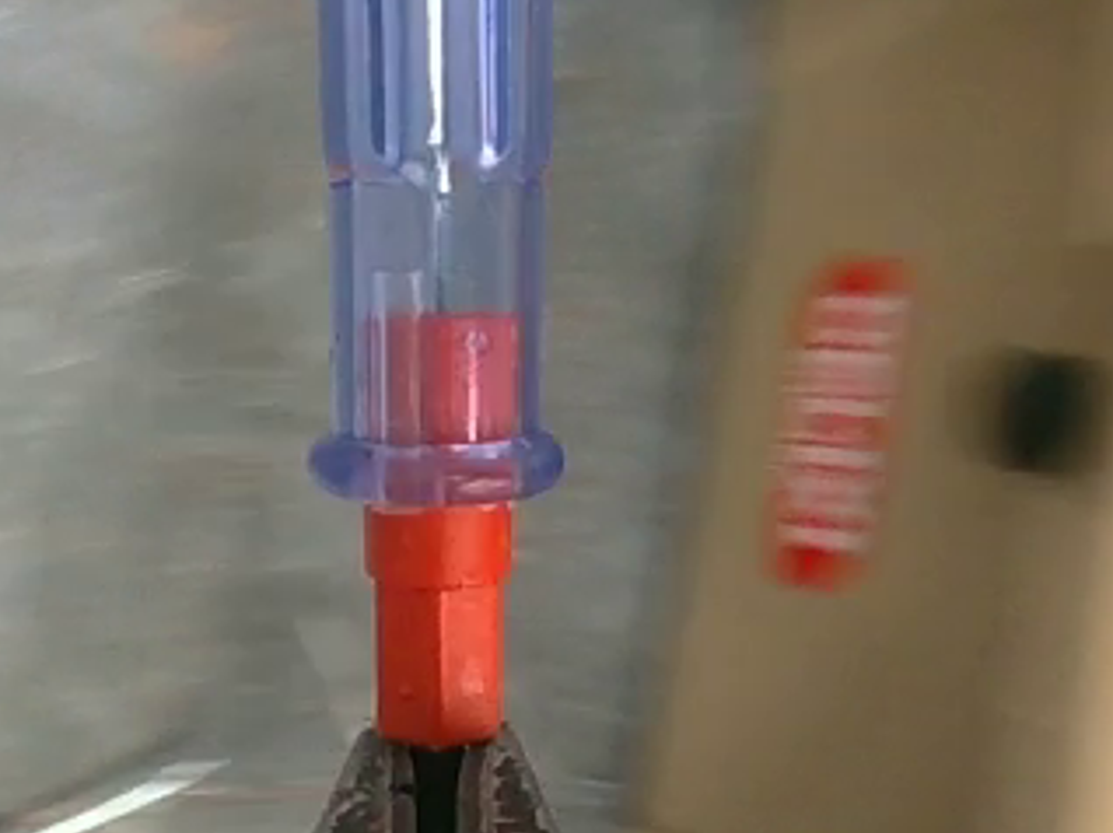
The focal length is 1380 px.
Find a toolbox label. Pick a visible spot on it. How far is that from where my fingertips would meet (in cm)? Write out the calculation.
Where the fingertips would meet: at (443, 770), depth ≈ 14.9 cm
Toolbox label: at (848, 337), depth ≈ 31.2 cm
Ahead = object depth − fingertip depth = 31.2 − 14.9 = 16.3 cm
Right of the fingertips ≈ 9.0 cm
Down from the fingertips ≈ -7.7 cm
Straight-line distance = √(ahead² + right² + down²) = √(16.3² + 9.0² + (-7.7)²) = 20.1 cm
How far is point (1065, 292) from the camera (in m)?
0.247
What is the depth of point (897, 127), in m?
0.307
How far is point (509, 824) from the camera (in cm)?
11.3
